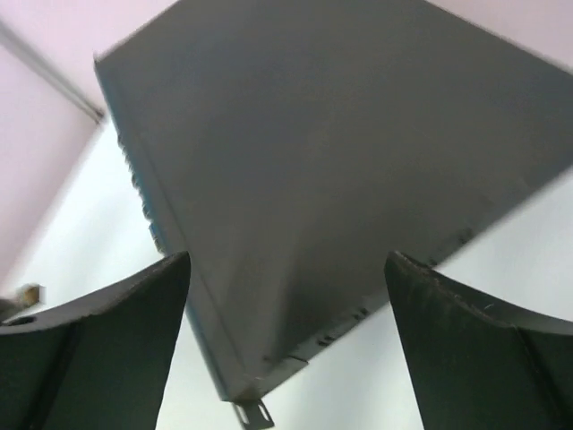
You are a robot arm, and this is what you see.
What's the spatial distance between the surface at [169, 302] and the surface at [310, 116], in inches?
7.1 in

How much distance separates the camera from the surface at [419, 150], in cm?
21.8 cm

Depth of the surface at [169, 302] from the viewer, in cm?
12.7 cm

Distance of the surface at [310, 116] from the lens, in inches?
10.3 in

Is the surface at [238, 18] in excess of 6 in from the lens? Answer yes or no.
Yes

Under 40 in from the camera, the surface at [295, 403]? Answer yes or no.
Yes

